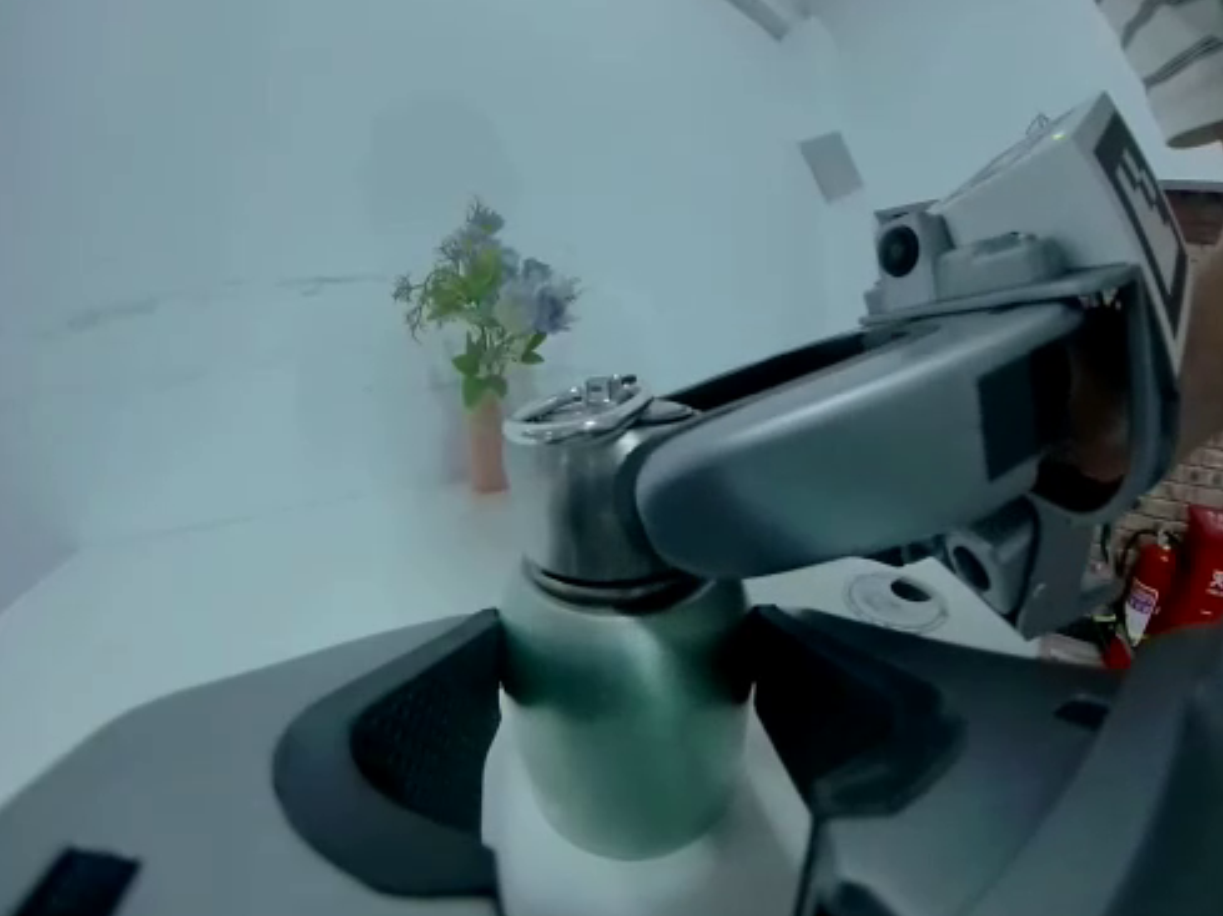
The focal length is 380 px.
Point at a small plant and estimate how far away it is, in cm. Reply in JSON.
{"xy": [515, 303], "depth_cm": 30.8}
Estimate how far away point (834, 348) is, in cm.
11.6
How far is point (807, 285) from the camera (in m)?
1.042
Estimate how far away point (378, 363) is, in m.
0.443
